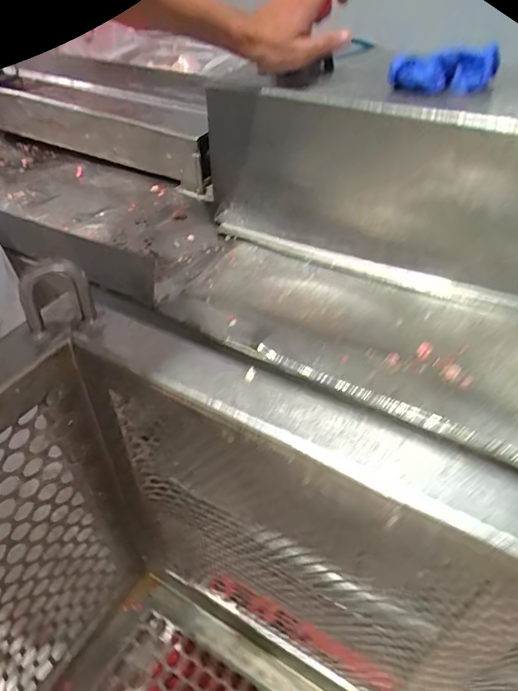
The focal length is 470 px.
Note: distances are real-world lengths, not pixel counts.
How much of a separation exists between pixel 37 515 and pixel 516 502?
0.546 m

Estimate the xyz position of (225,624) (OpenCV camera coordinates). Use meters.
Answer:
(-0.061, 0.508, 0.865)

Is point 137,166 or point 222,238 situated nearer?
point 222,238

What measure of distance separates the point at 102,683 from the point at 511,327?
0.870 metres

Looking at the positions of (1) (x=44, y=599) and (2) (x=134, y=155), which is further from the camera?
(2) (x=134, y=155)

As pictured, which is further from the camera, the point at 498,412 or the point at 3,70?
the point at 3,70

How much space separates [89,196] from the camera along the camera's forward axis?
91.8 centimetres

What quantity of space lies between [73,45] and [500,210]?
58.02 inches

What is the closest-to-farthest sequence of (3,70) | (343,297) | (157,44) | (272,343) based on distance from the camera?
(272,343), (343,297), (3,70), (157,44)

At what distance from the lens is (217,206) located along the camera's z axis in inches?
30.32

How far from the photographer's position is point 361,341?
1.904 feet

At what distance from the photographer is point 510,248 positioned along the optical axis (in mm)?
618

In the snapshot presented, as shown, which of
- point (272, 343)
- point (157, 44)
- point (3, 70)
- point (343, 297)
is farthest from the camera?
point (157, 44)

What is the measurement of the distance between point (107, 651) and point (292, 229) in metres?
0.799

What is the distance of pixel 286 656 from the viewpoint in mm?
815

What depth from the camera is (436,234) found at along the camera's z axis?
24.70 inches

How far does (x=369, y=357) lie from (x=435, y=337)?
0.109m

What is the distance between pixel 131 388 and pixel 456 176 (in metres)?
0.451

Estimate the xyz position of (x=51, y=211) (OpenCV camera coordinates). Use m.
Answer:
(-0.397, -0.256, 0.909)

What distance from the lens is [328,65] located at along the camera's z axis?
0.664 meters

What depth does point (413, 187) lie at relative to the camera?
2.026 feet

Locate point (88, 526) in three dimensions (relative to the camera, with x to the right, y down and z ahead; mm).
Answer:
(-251, 267, 700)

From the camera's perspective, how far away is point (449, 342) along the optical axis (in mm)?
591
